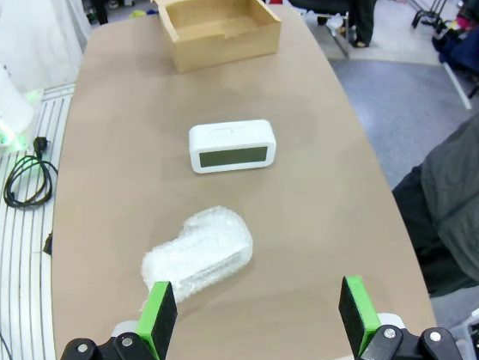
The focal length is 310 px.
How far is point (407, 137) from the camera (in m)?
1.803
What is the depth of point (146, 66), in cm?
64.5
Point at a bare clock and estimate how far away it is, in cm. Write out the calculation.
Location: (233, 147)
Opposite edges: (189, 150), (276, 142)
Span in pixels = √((276 − 189)² + (150 − 142)²) = 87 px
Physical span ≈ 13.5 cm
Depth = focal length × physical span ÷ span in pixels = 310 × 13.5 ÷ 87 = 48.1 cm
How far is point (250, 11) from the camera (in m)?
0.729
